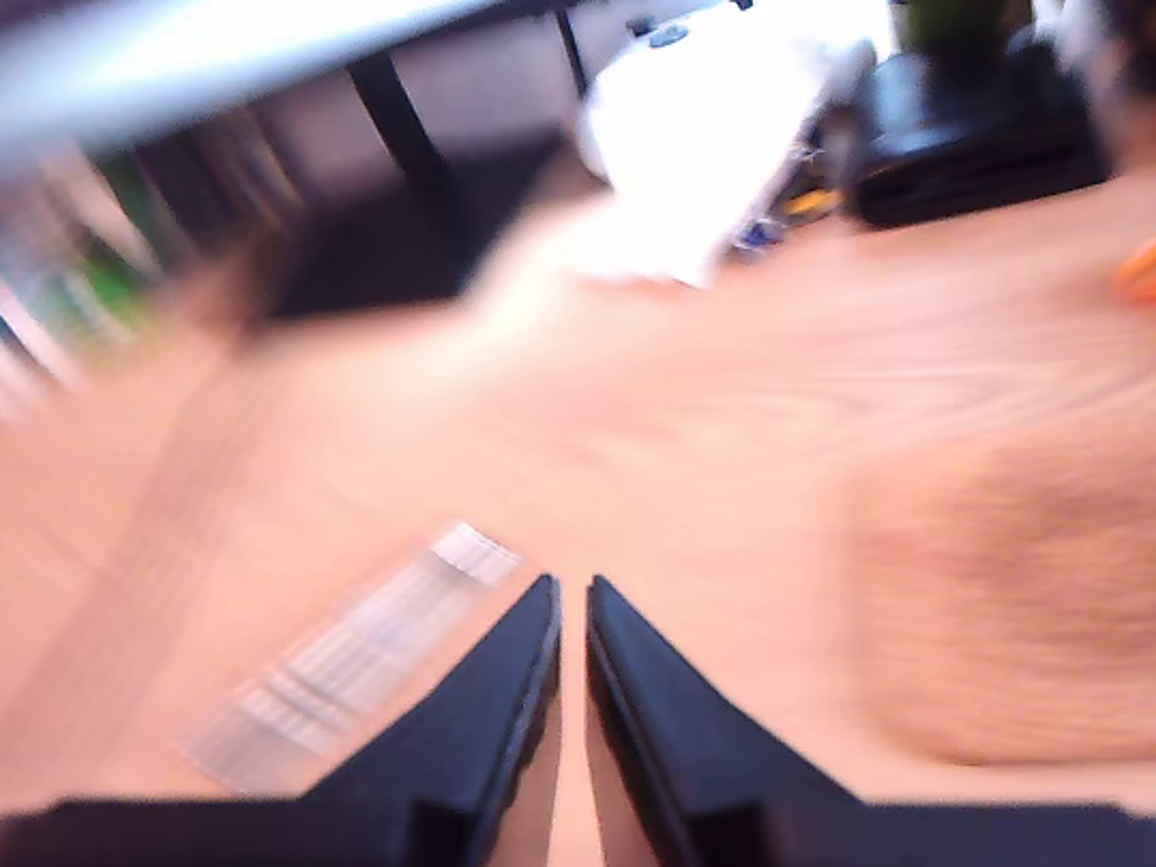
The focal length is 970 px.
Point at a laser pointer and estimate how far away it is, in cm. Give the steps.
Position in the image: (367, 655)
Edge pixels: (216, 780), (509, 553)
Size in pixels = sqrt((509 - 216)**2 + (780 - 553)**2) = 371 px
Actual size ~ 11.7 cm
Distance = focal length * actual size / size in pixels = 970 * 11.7 / 371 = 30.6 cm
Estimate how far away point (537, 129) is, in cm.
63.1
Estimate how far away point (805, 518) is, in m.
0.291
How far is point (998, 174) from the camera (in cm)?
37.2
